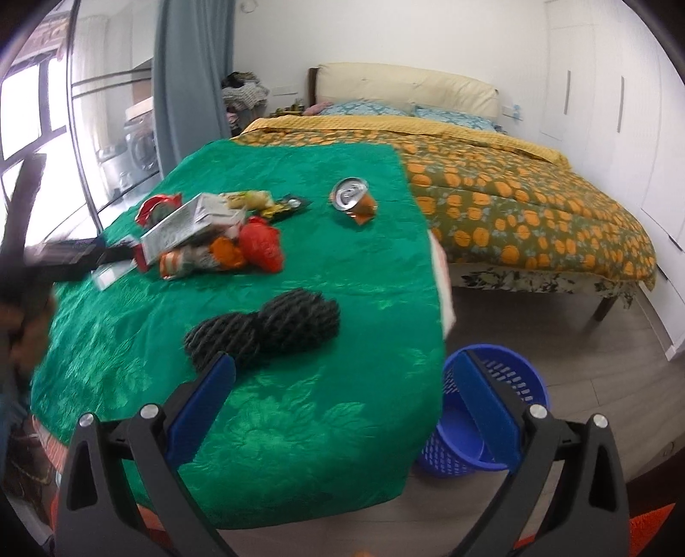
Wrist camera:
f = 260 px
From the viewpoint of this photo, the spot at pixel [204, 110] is 145 centimeters away.
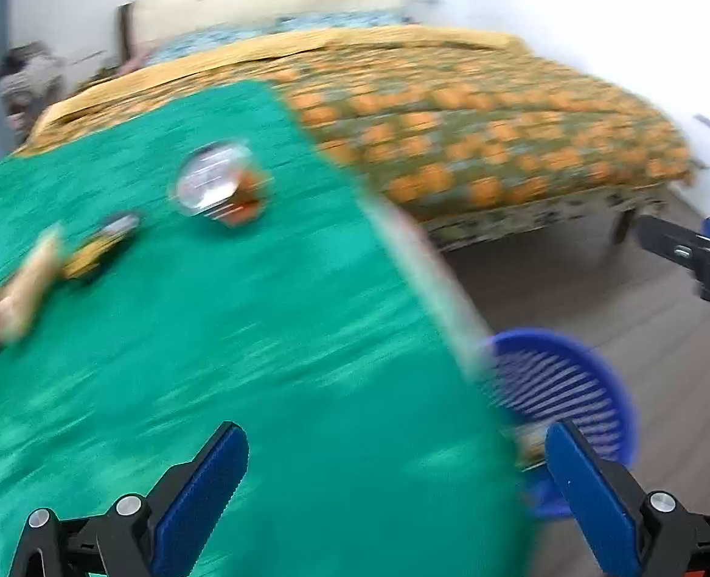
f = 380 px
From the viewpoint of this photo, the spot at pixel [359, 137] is 50 centimeters away.
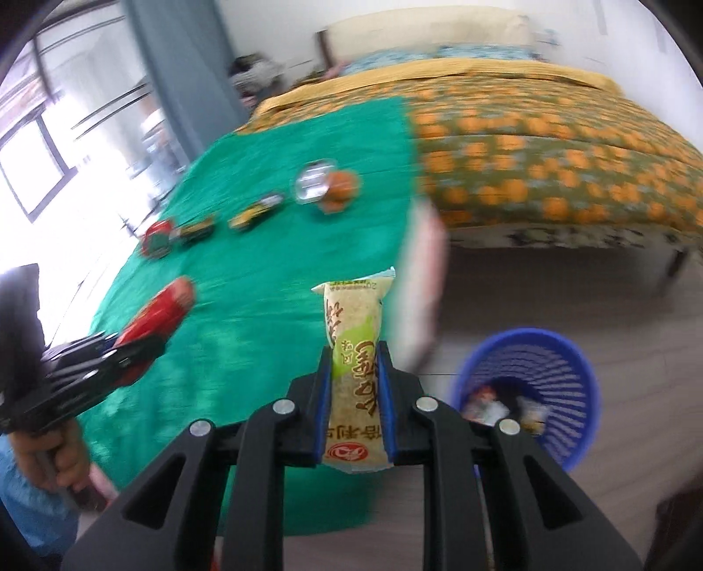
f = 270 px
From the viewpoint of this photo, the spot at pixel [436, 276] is 24 centimeters away.
